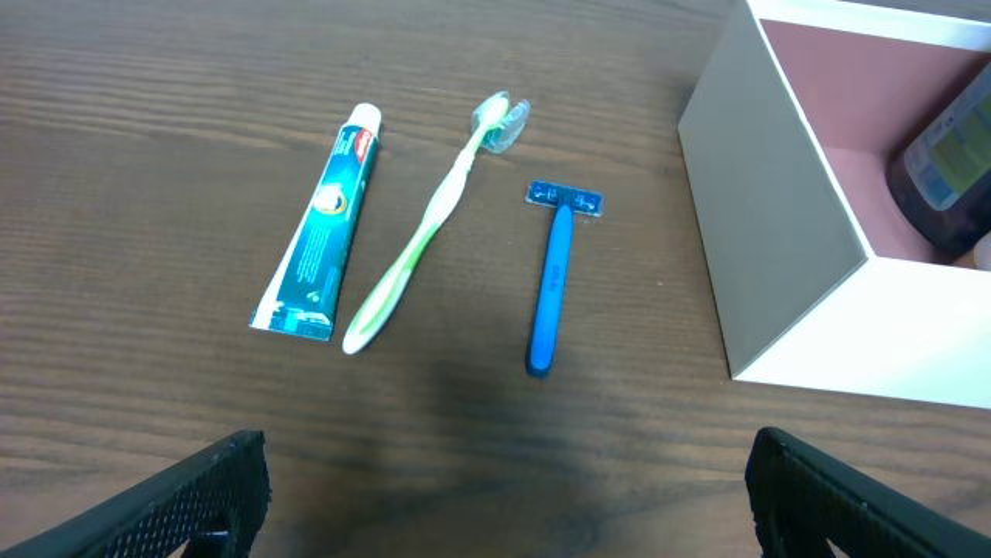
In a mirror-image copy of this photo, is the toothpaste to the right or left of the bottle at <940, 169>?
right
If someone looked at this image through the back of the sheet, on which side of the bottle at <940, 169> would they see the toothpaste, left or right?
right
